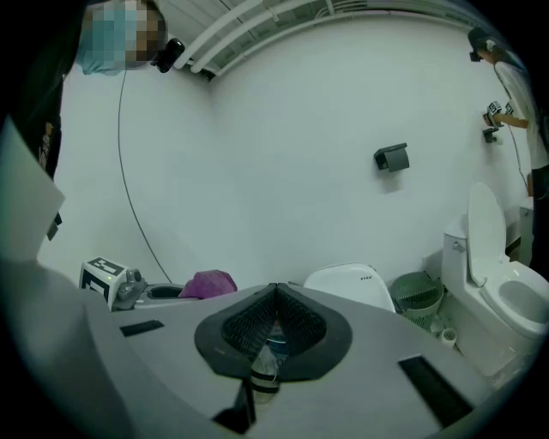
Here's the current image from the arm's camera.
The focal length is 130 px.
pixel (248, 158) camera range:
96.4 centimeters
pixel (177, 237) depth estimate:
59.9 centimeters
pixel (177, 237) ↔ pixel (300, 264) distance:
83.5 centimeters
viewer distance to pixel (358, 116):
60.6 centimeters
depth of pixel (339, 110):
64.3 centimeters
